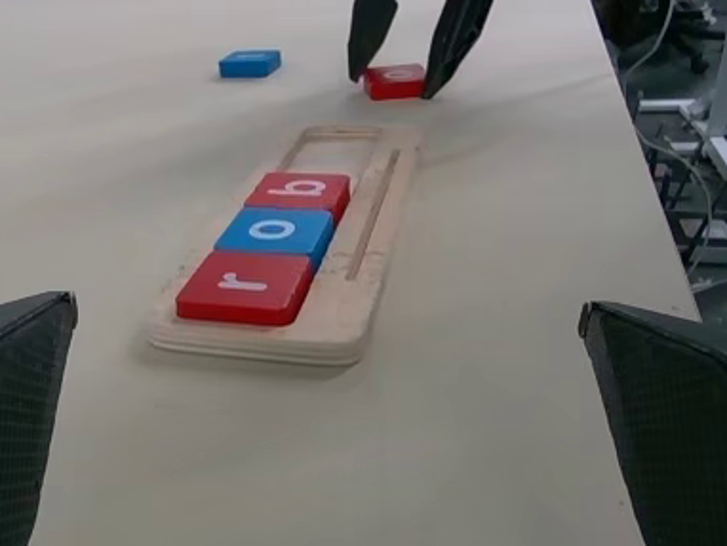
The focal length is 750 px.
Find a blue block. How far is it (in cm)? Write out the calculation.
Pixel: (295, 233)
Edge pixels: (231, 223), (330, 241)
Size in pixels = sqrt((330 - 231)^2 + (241 - 223)^2) = 101 px
Real size ≈ 3.3 cm
Depth = focal length * real size / size in pixels = 750 * 3.3 / 101 = 24.5 cm
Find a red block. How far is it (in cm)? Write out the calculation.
Pixel: (257, 290)
Edge pixels: (186, 285), (308, 292)
Size in pixels = sqrt((308 - 186)^2 + (292 - 285)^2) = 122 px
Real size ≈ 3.3 cm
Depth = focal length * real size / size in pixels = 750 * 3.3 / 122 = 20.3 cm
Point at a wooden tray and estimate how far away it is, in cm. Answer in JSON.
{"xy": [328, 337], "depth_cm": 18.7}
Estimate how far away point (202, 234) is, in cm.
26.5
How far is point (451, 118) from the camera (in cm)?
34.2
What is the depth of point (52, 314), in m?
0.09
